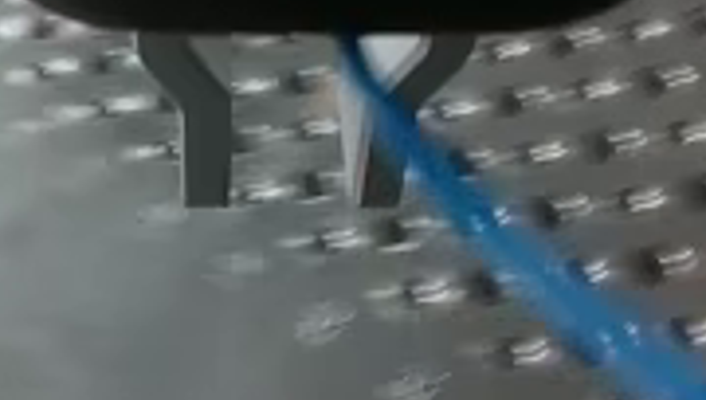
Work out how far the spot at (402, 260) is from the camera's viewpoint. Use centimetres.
The depth is 22.4 centimetres.
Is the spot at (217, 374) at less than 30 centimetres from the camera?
Yes.
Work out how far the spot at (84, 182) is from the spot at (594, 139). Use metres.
Roughly 0.101 metres in a straight line.
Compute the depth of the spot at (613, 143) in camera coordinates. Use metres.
0.238 metres, roughly.
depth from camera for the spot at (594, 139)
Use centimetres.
It's about 23.9 centimetres away.
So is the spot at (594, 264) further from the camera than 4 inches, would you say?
Yes.
